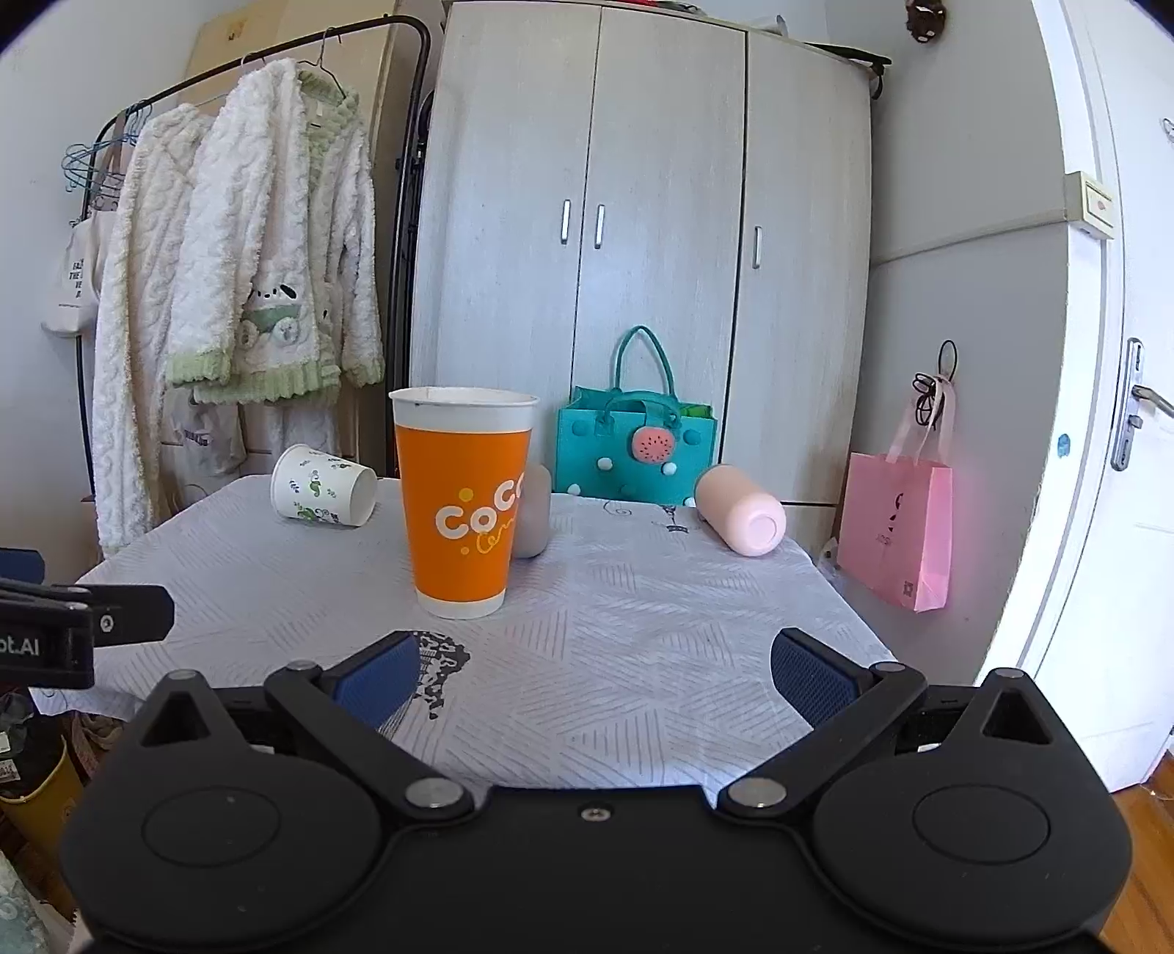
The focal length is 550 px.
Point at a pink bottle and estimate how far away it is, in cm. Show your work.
Position in the image: (748, 518)
Edge pixels: (720, 534), (758, 486)
Apparent size = √((758 - 720)² + (534 - 486)²) = 61 px
True size ≈ 5.5 cm
Distance = focal length × true size / apparent size = 550 × 5.5 / 61 = 49.6 cm
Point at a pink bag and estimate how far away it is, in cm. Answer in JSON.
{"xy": [899, 501], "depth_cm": 94.2}
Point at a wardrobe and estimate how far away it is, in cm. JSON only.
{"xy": [625, 166], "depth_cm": 101.4}
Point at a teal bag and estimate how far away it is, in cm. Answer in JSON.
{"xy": [625, 445], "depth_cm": 100.0}
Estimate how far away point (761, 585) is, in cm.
42.3
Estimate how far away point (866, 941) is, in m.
0.03
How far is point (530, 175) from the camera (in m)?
1.00
